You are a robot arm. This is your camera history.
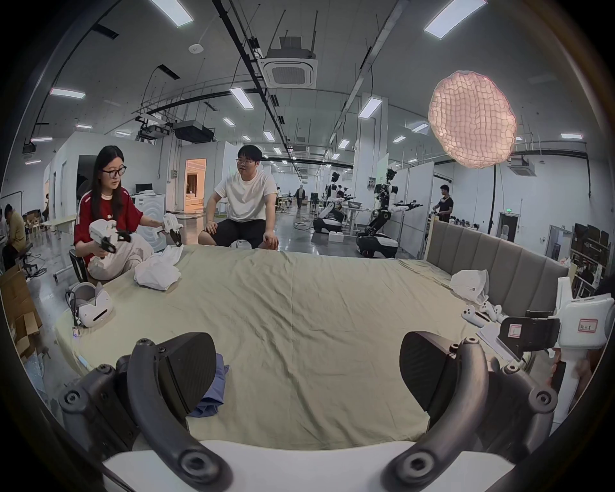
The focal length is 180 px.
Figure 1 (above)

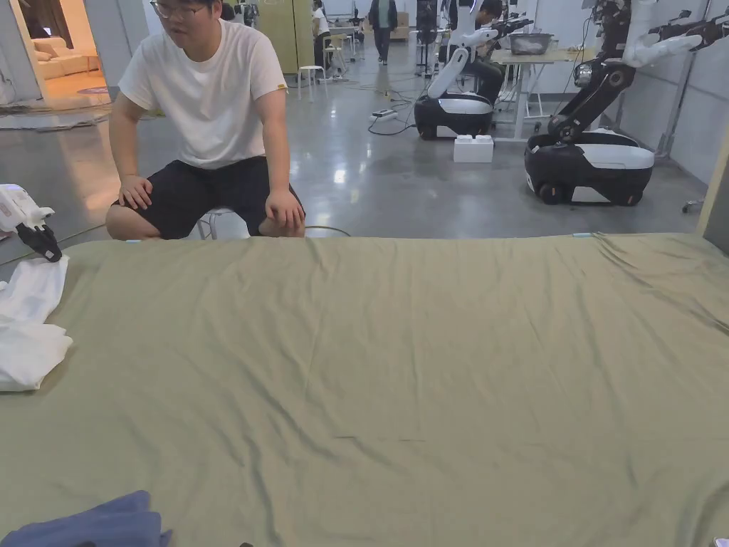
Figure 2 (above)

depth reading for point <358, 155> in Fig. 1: 18 ft.
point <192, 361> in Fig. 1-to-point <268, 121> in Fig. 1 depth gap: 20 ft.
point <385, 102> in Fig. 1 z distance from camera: 16 ft.
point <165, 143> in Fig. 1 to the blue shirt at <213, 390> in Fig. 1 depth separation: 15 ft.
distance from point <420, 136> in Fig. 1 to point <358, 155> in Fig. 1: 11 ft.
